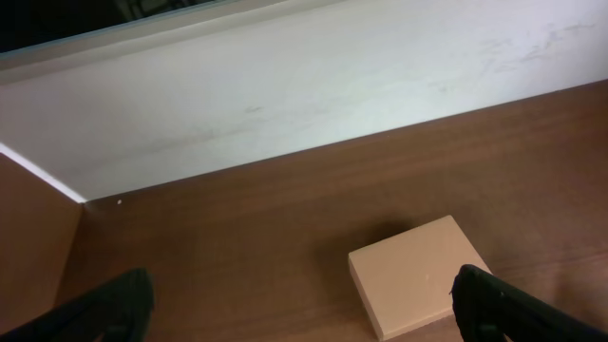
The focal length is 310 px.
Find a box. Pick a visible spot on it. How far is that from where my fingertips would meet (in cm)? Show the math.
Where the fingertips would meet: pixel (302, 281), depth: about 9.5 cm
Box: pixel (406, 267), depth: about 50.3 cm
Forward = object depth - fingertip depth = 50.3 - 9.5 = 40.8 cm
Right of the fingertips: about 16.5 cm
Down from the fingertips: about 12.2 cm
Distance = sqrt(forward^2 + right^2 + down^2) = sqrt(40.8^2 + 16.5^2 + 12.2^2) = 45.7 cm
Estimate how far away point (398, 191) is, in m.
0.71
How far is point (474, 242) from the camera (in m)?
0.61
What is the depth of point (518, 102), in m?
0.81
